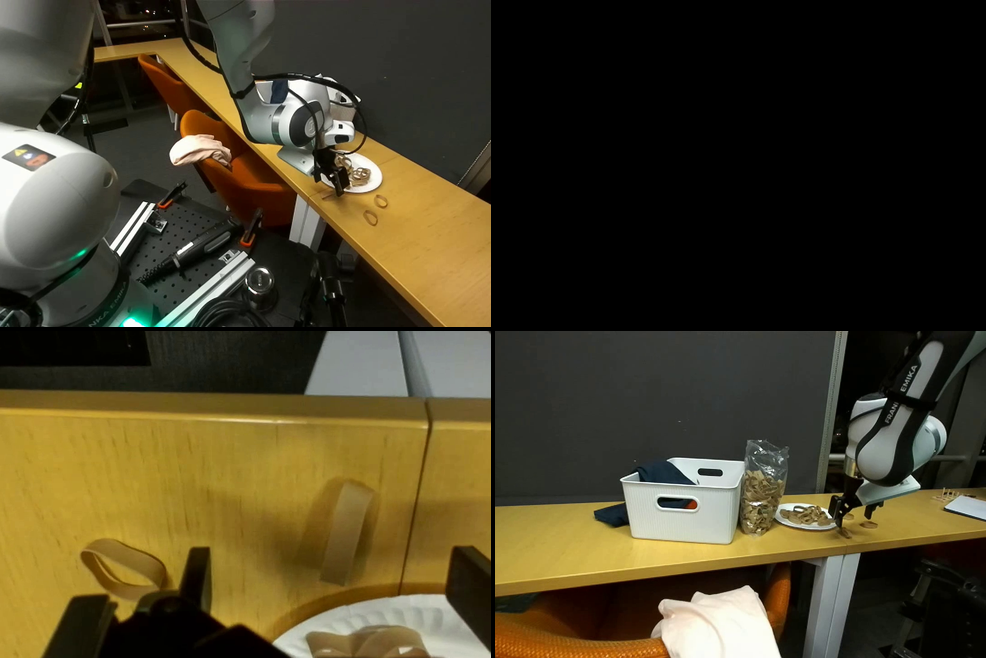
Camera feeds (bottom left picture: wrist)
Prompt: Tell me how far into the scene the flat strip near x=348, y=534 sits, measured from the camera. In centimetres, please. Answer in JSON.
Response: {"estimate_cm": 20.2}

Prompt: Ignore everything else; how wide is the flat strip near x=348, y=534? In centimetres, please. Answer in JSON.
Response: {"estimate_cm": 1.3}

